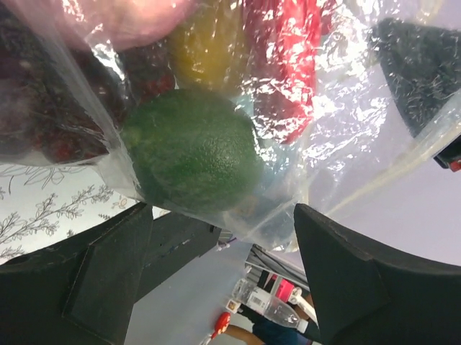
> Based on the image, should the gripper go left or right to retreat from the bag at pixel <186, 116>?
Right.
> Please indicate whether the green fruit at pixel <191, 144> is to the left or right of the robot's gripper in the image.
Left.
